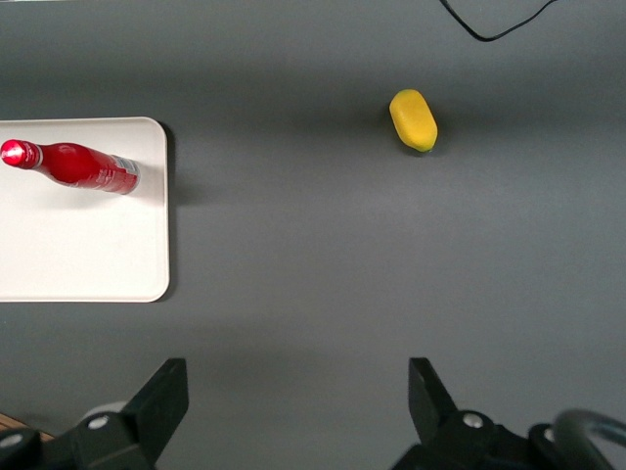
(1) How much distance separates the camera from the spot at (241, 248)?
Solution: 54.5 cm
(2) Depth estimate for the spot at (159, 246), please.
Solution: 54.9 cm
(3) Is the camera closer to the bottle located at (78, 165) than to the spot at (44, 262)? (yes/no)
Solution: Yes
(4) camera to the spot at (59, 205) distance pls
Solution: 55.4 cm
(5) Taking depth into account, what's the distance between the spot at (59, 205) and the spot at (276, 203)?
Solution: 32.5 cm
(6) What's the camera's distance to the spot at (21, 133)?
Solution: 55.3 cm
